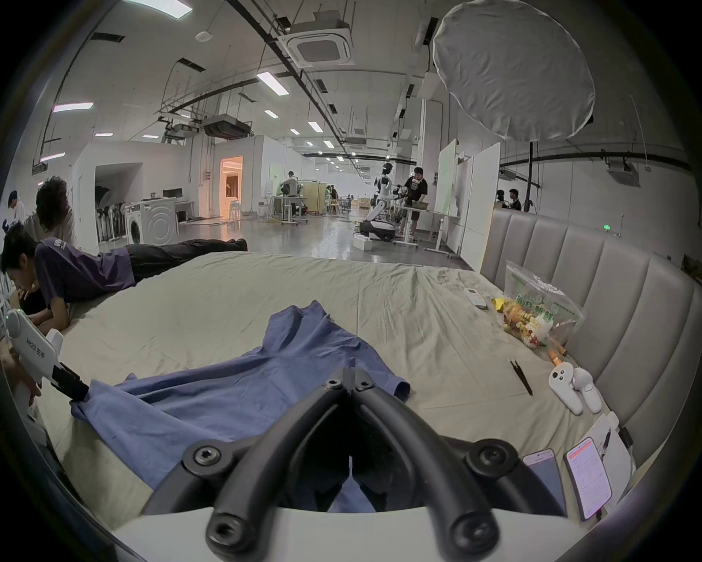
**Question:** Tell me the distance between the camera and the spot at [271, 146]. (Unit: cm) Return JSON.
**Answer:** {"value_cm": 599}

**Question:** camera to the spot at [457, 227] distance pls
(Unit: cm) Return JSON.
**Answer:** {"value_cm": 338}

**Question:** What distance separates the spot at [231, 139] from the camera? (Unit: cm) Return JSON.
**Answer:** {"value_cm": 544}

**Question:** What depth does the camera see the spot at [184, 391] at? (Unit: cm) Return JSON.
**Answer:** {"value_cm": 24}

**Question:** Seen from the camera, which is farther off, the spot at [417, 183] or the spot at [212, 143]? Return JSON.
**Answer:** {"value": "spot at [212, 143]"}

**Question:** Tell me how far into the scene the spot at [326, 188] sits, measured from the camera. (Unit: cm) Return JSON.
**Answer:** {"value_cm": 649}

